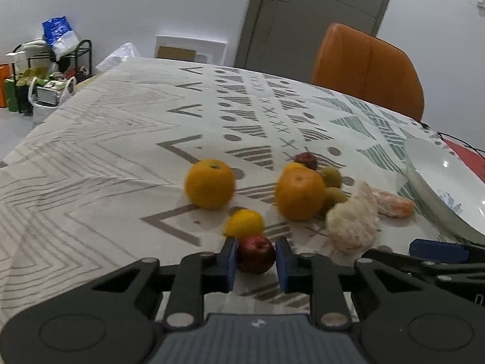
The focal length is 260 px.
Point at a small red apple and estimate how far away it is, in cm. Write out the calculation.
Position in the image: (255, 251)
Edge pixels: (256, 235), (256, 274)
Span in pixels = 274 - 235 = 39 px
Actual span ≈ 2.2 cm
Depth = focal length * actual span / span in pixels = 260 * 2.2 / 39 = 14.7 cm
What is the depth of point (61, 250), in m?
0.14
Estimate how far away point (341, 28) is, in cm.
69.7
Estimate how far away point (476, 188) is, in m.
0.33
